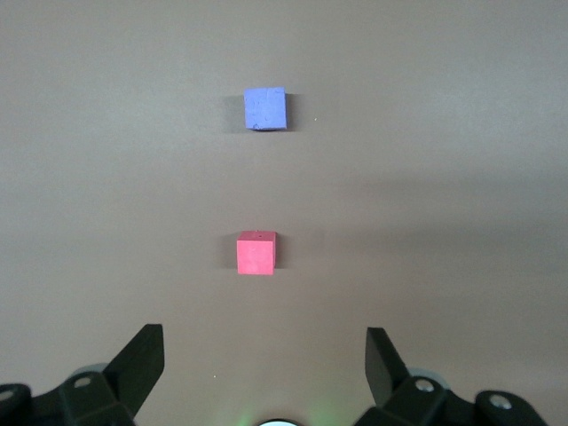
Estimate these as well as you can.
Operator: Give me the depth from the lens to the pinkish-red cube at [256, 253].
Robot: 56.9 cm
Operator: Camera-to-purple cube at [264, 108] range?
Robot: 51.7 cm
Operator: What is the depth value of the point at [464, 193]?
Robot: 59.3 cm
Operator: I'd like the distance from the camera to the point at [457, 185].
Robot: 59.0 cm
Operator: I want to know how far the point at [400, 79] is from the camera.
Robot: 55.7 cm
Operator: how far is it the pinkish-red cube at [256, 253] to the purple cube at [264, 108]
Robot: 22.9 cm
